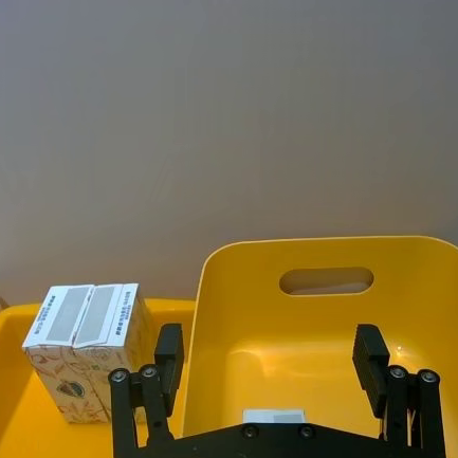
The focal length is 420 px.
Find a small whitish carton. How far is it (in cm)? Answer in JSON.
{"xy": [48, 344], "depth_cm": 27.6}
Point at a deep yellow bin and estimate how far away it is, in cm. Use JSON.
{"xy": [269, 348], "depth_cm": 38.9}
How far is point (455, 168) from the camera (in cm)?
29.7
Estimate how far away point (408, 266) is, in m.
0.348
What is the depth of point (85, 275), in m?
0.377
